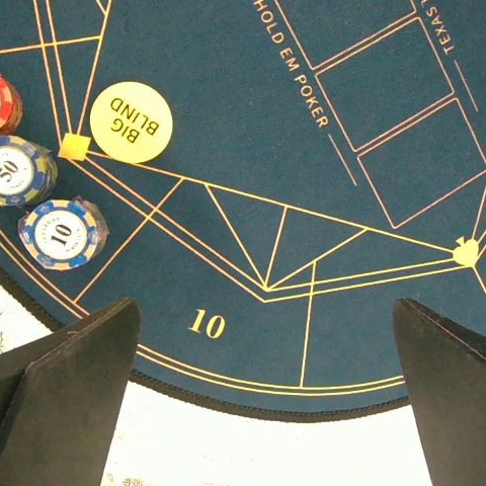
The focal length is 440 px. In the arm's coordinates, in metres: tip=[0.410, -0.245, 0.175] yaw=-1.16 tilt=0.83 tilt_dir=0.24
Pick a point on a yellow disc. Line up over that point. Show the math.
Yellow disc: pixel (131, 111)
Where the gripper would land: (230, 261)
Gap right in the picture ≈ -0.064 m
Gap up in the picture ≈ 0.096 m
Picture right, in the arm's axes = (cos(yaw), sin(yaw)) = (cos(-1.16), sin(-1.16)) = (0.399, -0.917)
Picture up, in the arm's axes = (-sin(yaw), cos(yaw)) = (0.917, 0.399)
Move = gap right × picture right + gap up × picture up = -0.064 × (0.399, -0.917) + 0.096 × (0.917, 0.399) = (0.062, 0.097) m
Target = tip + move = (0.410, -0.245) + (0.062, 0.097) = (0.472, -0.148) m
Length of the move = √(0.062² + 0.097²) = 0.115 m
Already lined up (within 0.02 m)? 0.115 ≥ 0.02, so no
